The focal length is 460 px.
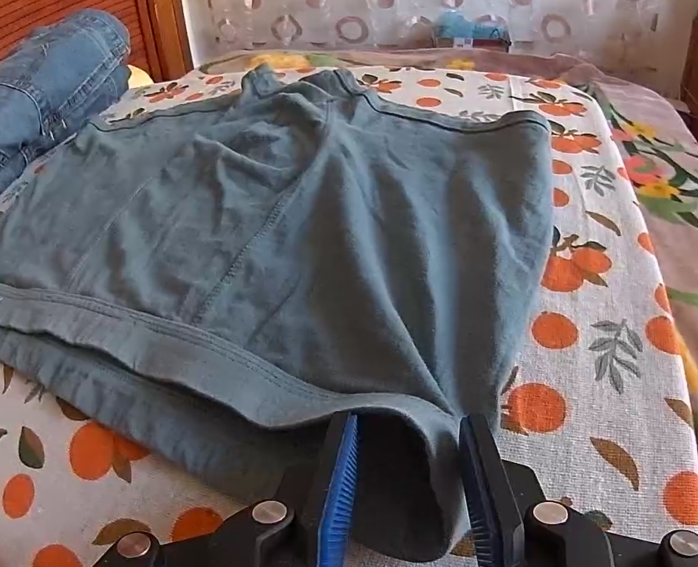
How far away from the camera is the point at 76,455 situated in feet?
0.515

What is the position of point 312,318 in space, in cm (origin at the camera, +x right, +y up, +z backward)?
(-1.5, -1.4, -18.9)

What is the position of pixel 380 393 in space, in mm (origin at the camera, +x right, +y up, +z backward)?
(10, -34, -143)

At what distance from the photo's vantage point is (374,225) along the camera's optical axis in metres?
0.233

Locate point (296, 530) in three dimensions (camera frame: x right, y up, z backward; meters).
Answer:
(-0.011, -0.045, -0.078)

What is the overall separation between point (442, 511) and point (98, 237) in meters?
0.252

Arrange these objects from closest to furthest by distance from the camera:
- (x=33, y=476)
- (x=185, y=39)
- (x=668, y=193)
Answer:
(x=33, y=476), (x=668, y=193), (x=185, y=39)

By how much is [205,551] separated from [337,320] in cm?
11.7

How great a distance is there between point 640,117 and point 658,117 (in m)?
0.068

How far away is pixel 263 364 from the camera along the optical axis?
0.170 m

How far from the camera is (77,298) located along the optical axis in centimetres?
21.2

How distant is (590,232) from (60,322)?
27.5cm

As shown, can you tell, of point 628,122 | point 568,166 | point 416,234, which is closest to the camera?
point 416,234

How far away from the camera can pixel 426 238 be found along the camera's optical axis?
0.220 m

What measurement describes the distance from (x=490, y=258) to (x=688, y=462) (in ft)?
0.399

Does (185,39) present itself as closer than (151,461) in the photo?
No

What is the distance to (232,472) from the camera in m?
0.146

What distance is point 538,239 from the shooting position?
0.211 meters

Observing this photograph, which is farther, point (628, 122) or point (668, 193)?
point (628, 122)

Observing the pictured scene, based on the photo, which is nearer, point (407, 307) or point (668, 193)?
point (407, 307)

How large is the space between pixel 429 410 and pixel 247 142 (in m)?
0.263

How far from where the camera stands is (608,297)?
7.38 inches

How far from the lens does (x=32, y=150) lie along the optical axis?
38.7 cm
